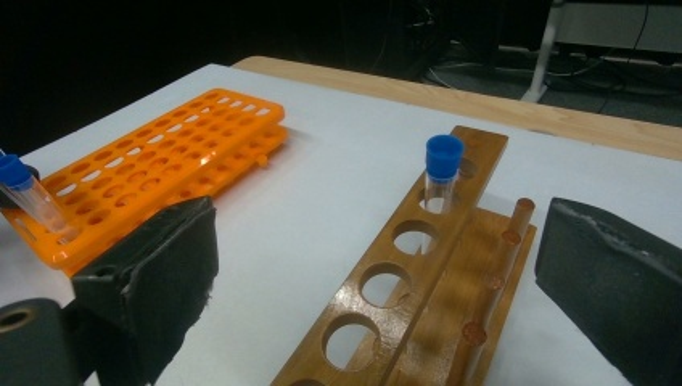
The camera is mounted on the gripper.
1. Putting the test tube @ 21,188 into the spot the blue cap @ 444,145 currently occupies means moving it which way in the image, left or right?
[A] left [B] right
B
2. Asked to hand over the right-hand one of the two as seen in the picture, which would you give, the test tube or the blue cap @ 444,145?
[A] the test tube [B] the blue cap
B
